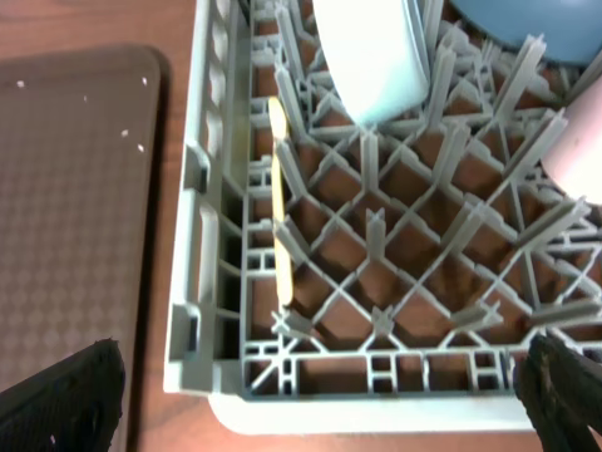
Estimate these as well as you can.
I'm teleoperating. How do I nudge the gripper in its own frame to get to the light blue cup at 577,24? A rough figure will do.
Right 17 cm, up 8 cm, forward 22 cm
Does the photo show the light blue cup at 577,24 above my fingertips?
Yes
